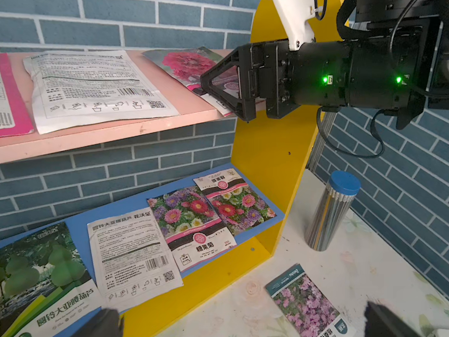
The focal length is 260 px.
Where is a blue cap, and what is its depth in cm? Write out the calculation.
Position in the image: (342, 181)
Endpoints: (330, 178), (360, 188)
Apparent size = sqrt((360 - 330)^2 + (188 - 178)^2) = 32 px
Actual size ≈ 6.8 cm
Depth = focal length * actual size / apparent size = 260 * 6.8 / 32 = 55.2 cm
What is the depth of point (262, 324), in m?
0.513
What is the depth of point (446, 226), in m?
0.651
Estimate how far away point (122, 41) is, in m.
0.476
